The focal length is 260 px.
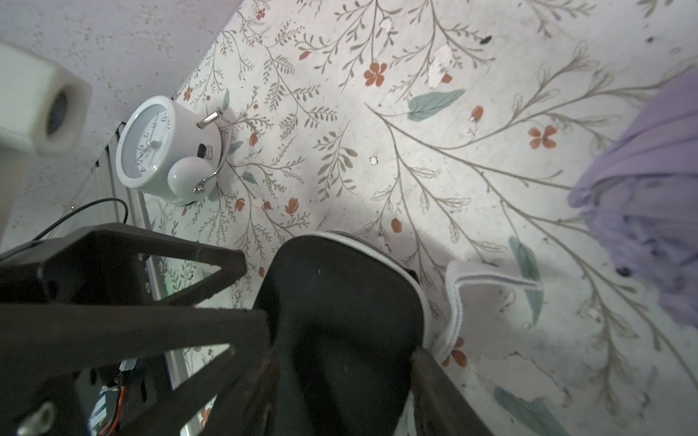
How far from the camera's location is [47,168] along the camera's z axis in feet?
1.25

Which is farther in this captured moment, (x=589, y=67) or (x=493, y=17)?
(x=493, y=17)

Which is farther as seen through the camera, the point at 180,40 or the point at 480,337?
the point at 180,40

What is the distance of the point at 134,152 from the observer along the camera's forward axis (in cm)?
24.1

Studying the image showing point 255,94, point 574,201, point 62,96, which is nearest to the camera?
point 62,96

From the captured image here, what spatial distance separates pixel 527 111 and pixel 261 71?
22.7 cm

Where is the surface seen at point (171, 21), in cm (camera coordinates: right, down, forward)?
(-24.7, -25.4, 35.4)

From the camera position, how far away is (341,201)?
0.565 feet

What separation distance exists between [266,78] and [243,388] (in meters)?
0.24

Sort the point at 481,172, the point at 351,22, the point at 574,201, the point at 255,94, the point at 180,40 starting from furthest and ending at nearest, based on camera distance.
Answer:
the point at 180,40, the point at 255,94, the point at 351,22, the point at 481,172, the point at 574,201

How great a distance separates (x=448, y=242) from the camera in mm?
135

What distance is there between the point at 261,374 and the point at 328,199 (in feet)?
0.38

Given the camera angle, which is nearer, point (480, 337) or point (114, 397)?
point (480, 337)

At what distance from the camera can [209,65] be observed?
11.98 inches

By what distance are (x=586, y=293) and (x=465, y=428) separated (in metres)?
0.08

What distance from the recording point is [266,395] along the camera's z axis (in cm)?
8.4

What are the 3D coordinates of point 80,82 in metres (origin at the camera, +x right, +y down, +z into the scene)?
(-0.096, -0.045, 0.090)

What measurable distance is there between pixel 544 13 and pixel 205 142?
254mm

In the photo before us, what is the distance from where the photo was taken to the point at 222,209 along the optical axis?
22.8 cm

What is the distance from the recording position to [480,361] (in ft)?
0.38

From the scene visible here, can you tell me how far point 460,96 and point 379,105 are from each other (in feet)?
0.17

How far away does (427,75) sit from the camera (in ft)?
0.54

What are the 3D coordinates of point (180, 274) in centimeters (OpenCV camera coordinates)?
(-15.3, 4.8, 23.3)
